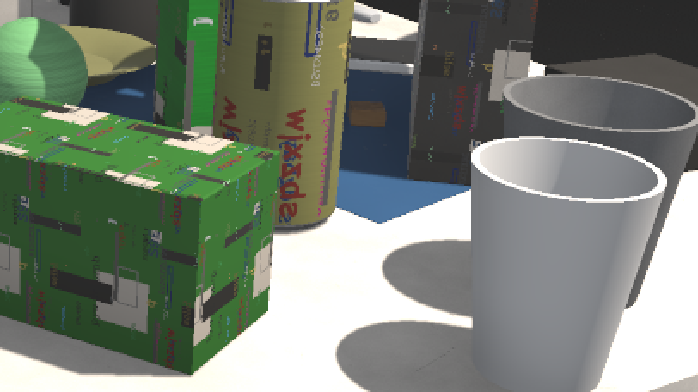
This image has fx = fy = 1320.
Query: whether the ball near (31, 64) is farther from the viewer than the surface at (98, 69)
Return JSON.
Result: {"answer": false}
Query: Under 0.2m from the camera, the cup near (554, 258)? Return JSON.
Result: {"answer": false}
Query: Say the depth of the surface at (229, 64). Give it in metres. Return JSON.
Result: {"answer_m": 0.639}
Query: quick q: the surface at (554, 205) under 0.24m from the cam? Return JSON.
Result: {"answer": false}
